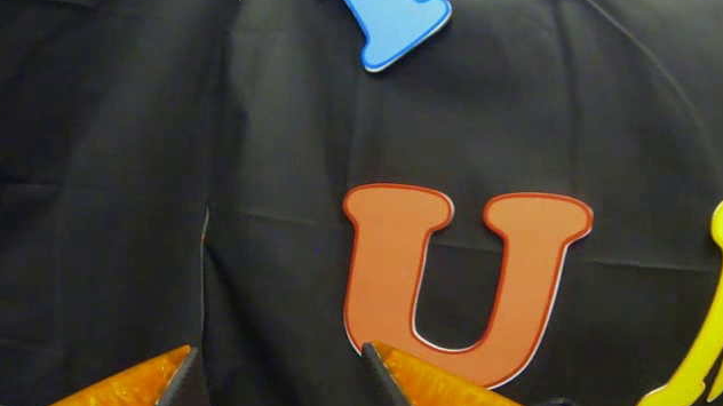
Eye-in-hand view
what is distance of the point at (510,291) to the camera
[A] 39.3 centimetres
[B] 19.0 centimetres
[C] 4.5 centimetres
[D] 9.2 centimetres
A
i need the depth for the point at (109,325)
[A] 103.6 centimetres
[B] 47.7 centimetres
B
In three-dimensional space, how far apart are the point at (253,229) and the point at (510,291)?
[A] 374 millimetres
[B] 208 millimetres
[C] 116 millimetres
A
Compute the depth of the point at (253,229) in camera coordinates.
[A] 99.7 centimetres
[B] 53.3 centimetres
B
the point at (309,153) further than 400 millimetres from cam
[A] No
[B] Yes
B
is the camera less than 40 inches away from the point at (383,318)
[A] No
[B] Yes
B
